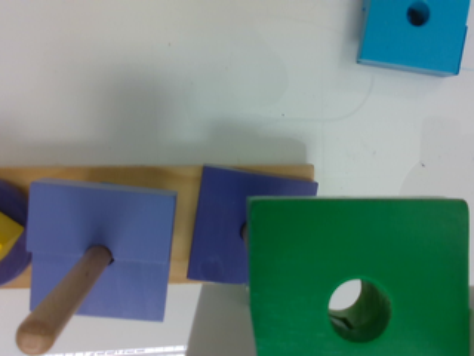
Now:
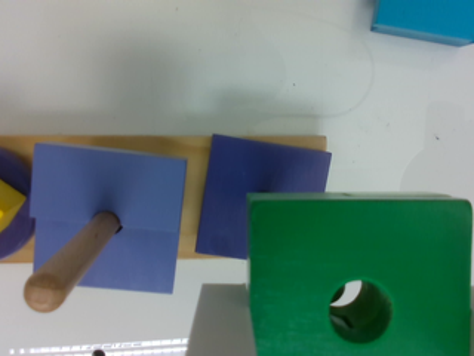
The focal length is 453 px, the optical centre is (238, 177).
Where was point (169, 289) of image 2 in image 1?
[160, 317]
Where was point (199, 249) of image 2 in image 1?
[190, 276]
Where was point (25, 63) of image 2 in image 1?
[24, 96]
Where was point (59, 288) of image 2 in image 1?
[49, 333]
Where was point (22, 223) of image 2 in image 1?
[21, 251]
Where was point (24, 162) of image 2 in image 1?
[22, 193]
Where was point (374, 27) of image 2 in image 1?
[359, 61]
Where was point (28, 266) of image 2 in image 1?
[26, 291]
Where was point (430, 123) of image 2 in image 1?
[415, 151]
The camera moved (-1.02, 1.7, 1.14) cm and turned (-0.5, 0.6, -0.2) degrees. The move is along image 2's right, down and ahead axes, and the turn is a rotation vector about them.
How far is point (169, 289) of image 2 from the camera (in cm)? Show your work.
In image 1: (160, 317)
Lens distortion: small
Without the rotation = (160, 317) rotated by (0.5, -0.6, 0.2) degrees = (155, 313)
Shift in y = 313 − 289 = 24 px
Pixels from centre = 313 − 177 = 136 px
Depth = (focal length × move down − pixels from centre × move ahead) / shift = (453 × 1.7 − 136 × 1.14) / 24 = (770.1 − 155.04) / 24 = 615.06 / 24 = 25.6 cm
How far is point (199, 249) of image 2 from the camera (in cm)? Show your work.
In image 1: (190, 276)
Lens distortion: small
Without the rotation = (190, 276) rotated by (0.5, -0.6, 0.2) degrees = (185, 272)
Shift in y = 272 − 249 = 23 px
Pixels from centre = 272 − 177 = 95 px
Depth = (focal length × move down − pixels from centre × move ahead) / shift = (453 × 1.7 − 95 × 1.14) / 23 = (770.1 − 108.3) / 23 = 661.8 / 23 = 28.8 cm
